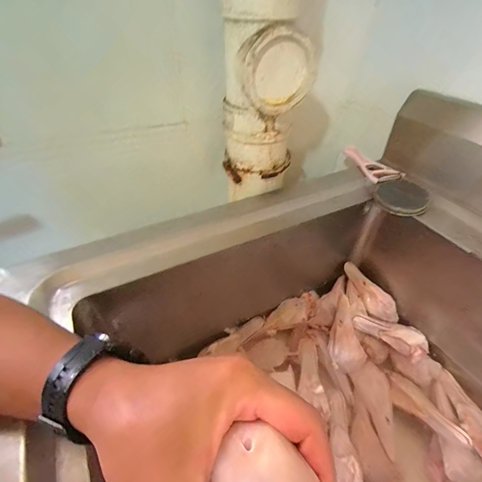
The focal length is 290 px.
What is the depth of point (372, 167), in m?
0.541
